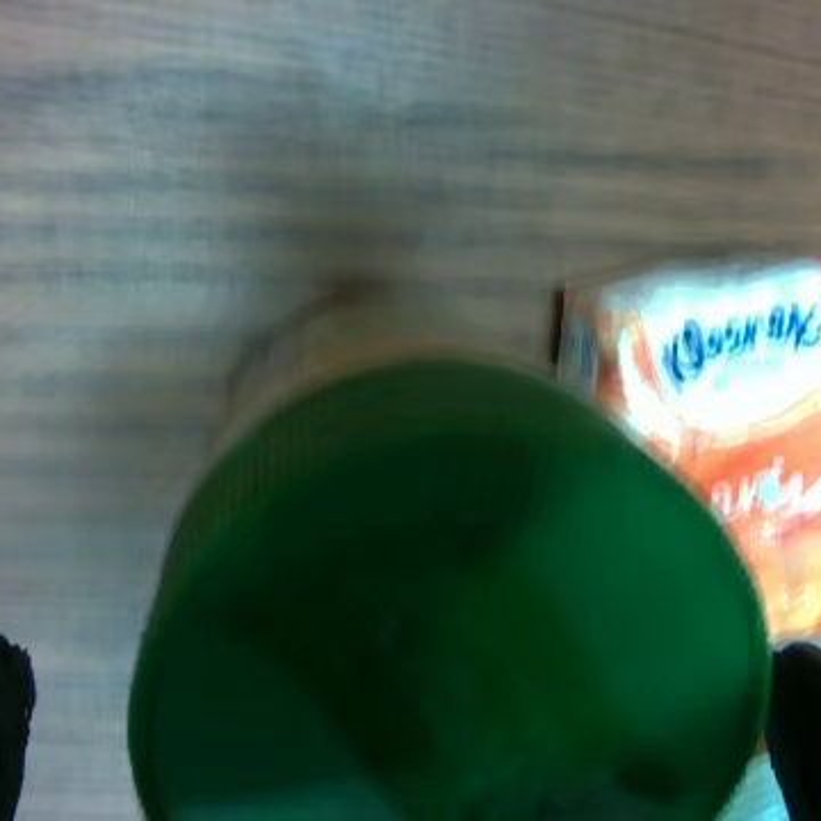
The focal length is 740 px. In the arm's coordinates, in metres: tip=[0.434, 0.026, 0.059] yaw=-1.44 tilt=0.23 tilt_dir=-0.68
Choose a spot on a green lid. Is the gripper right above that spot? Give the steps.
Green lid: pixel (452, 641)
Spot straight below the gripper: (411, 678)
Gap right in the picture ~ 0.001 m
Gap up in the picture ~ 0.017 m
Picture right, in the arm's axes = (cos(yaw), sin(yaw)) = (cos(-1.44), sin(-1.44)) = (0.130, -0.991)
Picture up, in the arm's axes = (-sin(yaw), cos(yaw)) = (0.991, 0.130)
Move = gap right * picture right + gap up * picture up = 0.001 * (0.130, -0.991) + 0.017 * (0.991, 0.130) = (0.017, 0.001) m
Target = tip + move = (0.434, 0.026) + (0.017, 0.001) = (0.451, 0.027) m
Length of the move = sqrt(0.017**2 + 0.001**2) = 0.017 m
Lined up (within 0.02 m)? 0.017 < 0.02, so yes
